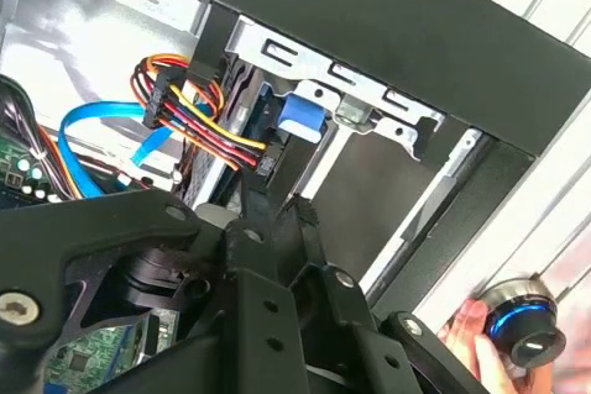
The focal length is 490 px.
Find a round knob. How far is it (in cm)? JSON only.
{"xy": [521, 322], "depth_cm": 40.7}
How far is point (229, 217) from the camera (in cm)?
13.2
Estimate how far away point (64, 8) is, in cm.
30.1
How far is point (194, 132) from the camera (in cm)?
18.9
